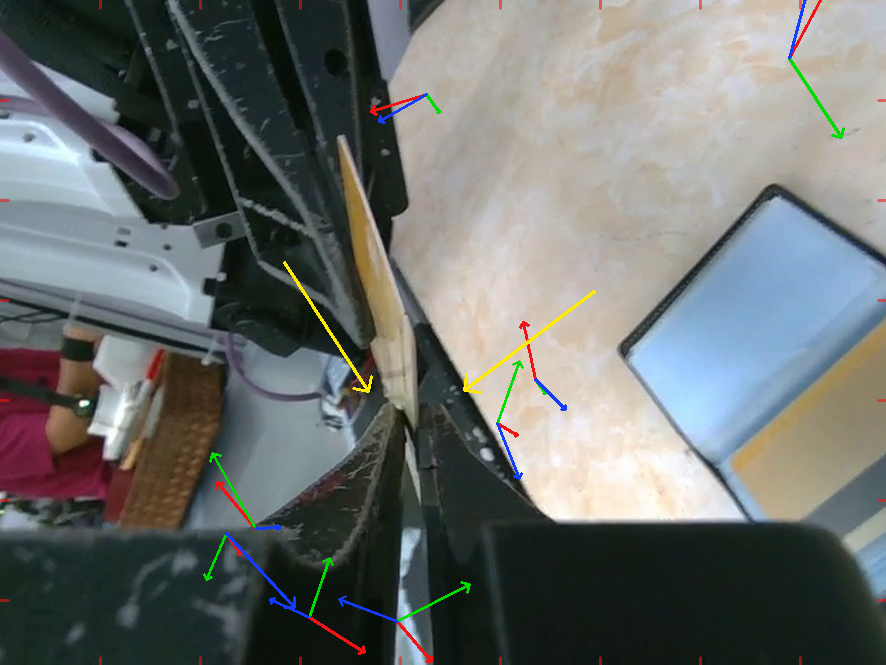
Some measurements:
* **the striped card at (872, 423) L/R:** right
